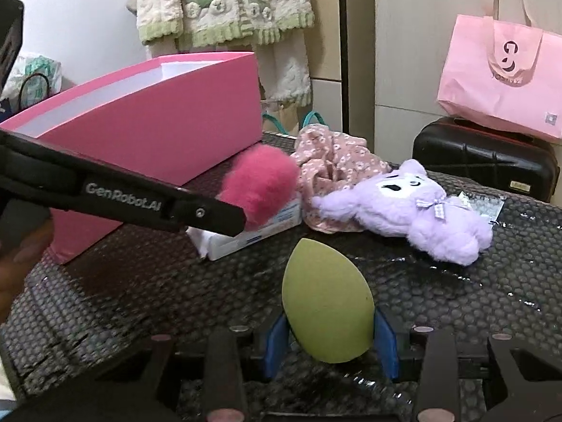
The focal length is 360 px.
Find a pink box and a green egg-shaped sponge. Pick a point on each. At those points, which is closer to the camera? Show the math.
Pink box: pixel (166, 117), depth ≈ 29.5 cm
Green egg-shaped sponge: pixel (328, 301), depth ≈ 13.3 cm
Depths: 13.3 < 29.5
Closer to the camera: green egg-shaped sponge
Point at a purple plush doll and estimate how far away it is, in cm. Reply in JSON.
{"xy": [400, 204], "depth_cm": 23.3}
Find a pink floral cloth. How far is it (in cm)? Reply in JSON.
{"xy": [333, 160], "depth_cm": 29.9}
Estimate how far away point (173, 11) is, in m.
0.73
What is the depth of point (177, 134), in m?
0.31
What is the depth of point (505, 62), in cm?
68.6
